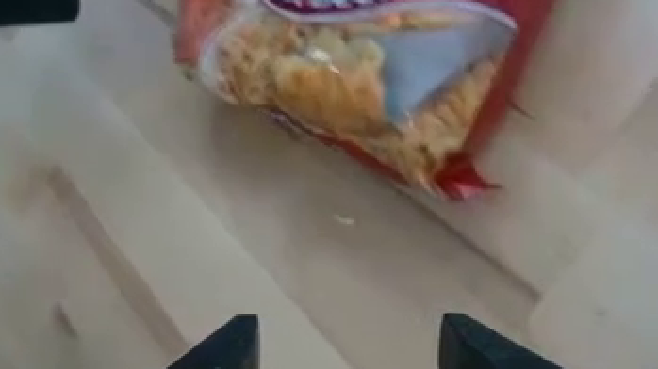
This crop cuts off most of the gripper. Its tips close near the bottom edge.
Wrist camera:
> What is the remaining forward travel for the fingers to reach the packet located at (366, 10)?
The gripper's remaining advance to be level with the packet located at (366, 10) is 87 mm.
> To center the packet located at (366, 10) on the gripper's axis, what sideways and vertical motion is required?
Aligning the claw with the packet located at (366, 10) in the gripper's own frame takes 5 mm right and 58 mm up.
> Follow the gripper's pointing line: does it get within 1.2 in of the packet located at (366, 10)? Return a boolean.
false
